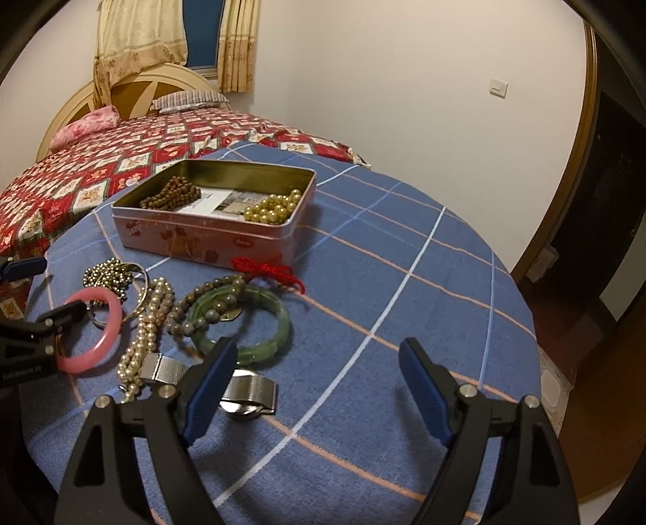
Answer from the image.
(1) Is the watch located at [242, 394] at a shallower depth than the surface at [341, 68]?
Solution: Yes.
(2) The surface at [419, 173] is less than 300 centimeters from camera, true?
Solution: Yes.
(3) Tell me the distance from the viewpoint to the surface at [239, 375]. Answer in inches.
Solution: 5.1
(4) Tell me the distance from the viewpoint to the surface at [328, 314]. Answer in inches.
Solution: 7.2
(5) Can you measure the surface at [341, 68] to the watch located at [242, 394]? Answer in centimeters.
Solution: 212.4
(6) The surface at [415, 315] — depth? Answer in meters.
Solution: 0.190
